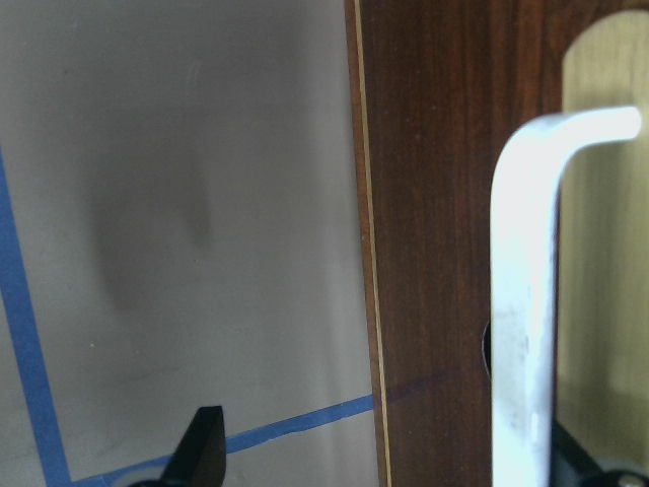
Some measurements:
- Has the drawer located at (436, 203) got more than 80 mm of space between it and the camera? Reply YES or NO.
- YES
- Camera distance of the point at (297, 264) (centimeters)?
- Estimated at 25.0 cm.
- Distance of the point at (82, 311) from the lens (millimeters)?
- Approximately 212 mm.
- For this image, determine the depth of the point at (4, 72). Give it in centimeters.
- The depth is 18.7 cm.
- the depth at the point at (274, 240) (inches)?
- Looks like 9.6 in.
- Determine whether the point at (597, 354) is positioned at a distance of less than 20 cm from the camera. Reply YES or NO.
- YES
